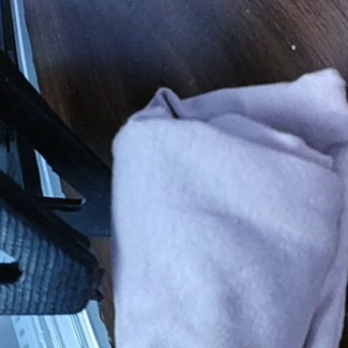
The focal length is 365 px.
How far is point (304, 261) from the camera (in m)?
0.066
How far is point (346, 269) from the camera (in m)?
0.071
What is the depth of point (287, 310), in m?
0.068
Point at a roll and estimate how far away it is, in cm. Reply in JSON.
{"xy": [230, 255], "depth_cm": 6.6}
